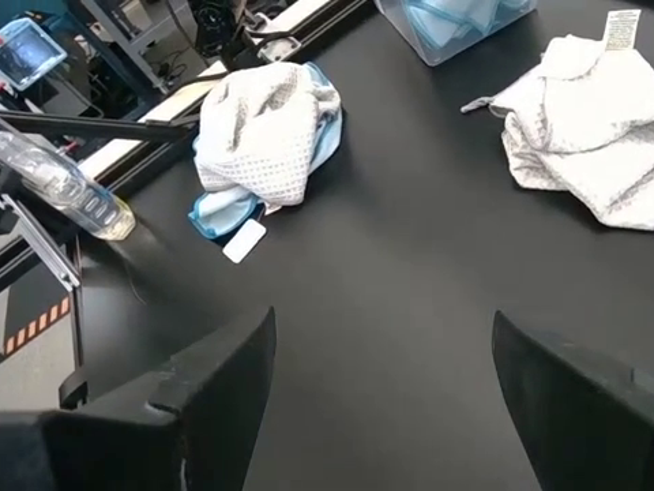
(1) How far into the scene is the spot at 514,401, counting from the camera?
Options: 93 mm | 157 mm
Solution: 93 mm
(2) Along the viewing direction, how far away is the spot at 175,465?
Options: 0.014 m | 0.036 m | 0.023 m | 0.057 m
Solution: 0.057 m
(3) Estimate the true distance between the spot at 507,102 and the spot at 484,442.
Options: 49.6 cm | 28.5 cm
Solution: 28.5 cm
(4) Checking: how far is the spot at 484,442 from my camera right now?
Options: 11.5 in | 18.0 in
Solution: 11.5 in
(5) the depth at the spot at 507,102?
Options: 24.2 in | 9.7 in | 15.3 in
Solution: 15.3 in
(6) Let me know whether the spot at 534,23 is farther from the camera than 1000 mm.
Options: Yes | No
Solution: No
